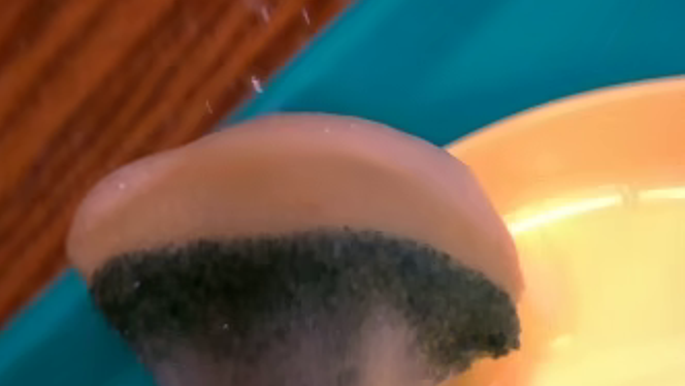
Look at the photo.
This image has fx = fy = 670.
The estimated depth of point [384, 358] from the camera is 3.5 in.
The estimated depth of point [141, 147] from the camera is 4.9 in.
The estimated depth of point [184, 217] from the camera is 3.5 in.
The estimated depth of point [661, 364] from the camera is 4.4 in.
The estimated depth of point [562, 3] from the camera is 5.1 in.
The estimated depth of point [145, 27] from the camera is 5.2 in.
